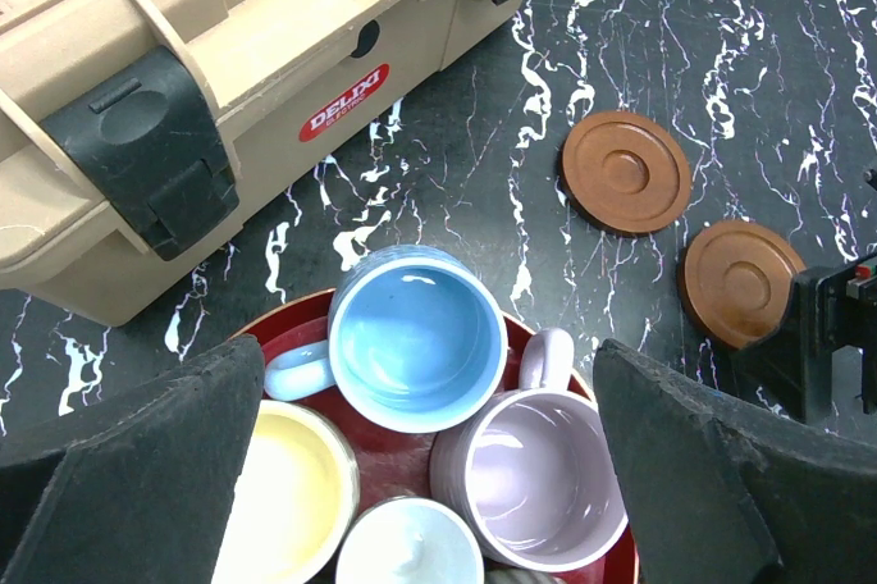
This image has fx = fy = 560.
To end up at the tan toolbox at (127, 96), should the light blue mug at (410, 356) be nudged left or right?
=> left
Is the mauve mug at (522, 474) sitting left or right of the tan toolbox at (127, 96) in the photo?
=> right
Does a forward translation of 2 inches leave the gripper's fingertips short of the point level with the light blue mug at (410, 356)?
=> yes
When the light blue mug at (410, 356) is moved to the mauve mug at (522, 474), is the motion up or down in the image?
=> down
